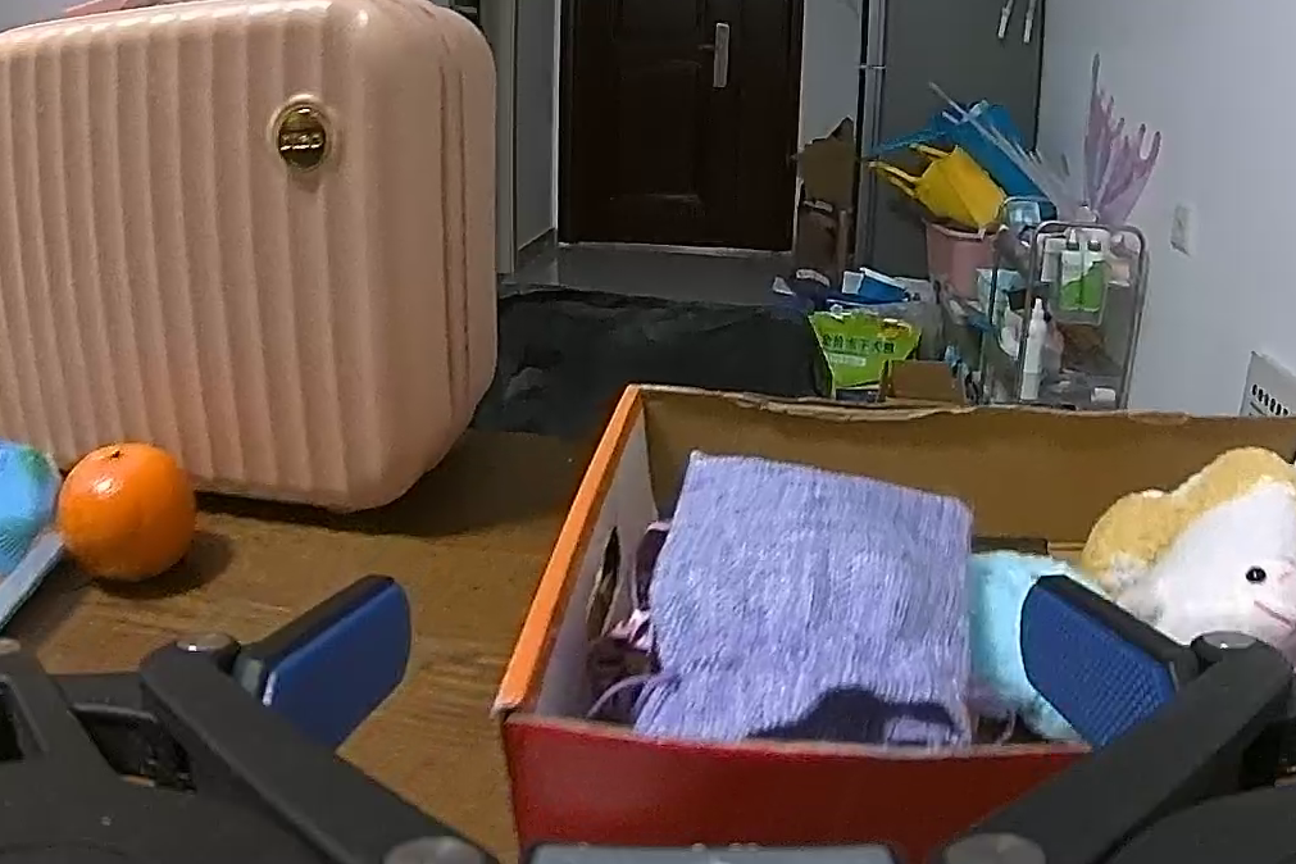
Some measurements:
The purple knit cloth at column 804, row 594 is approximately 8.3 centimeters in width.
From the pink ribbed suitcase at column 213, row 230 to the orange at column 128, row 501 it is 12.1 centimeters.
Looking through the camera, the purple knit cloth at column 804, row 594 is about 23.2 centimeters away.
